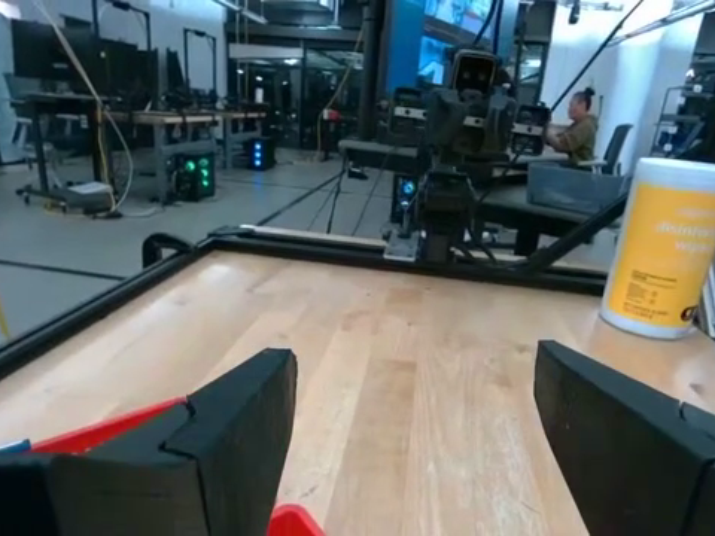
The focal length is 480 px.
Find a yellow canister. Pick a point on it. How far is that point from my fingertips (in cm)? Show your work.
Where the fingertips would meet: pixel (413, 357), depth ≈ 11.0 cm
Yellow canister: pixel (666, 249), depth ≈ 56.2 cm
Forward = object depth - fingertip depth = 56.2 - 11.0 = 45.2 cm
Right of the fingertips ≈ 33.9 cm
Down from the fingertips ≈ -4.7 cm
Total distance = √(forward² + right² + down²) = √(45.2² + 33.9² + (-4.7)²) = 56.7 cm
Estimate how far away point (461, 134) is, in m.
0.559
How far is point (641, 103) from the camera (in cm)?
480.7
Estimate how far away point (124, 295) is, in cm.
56.7
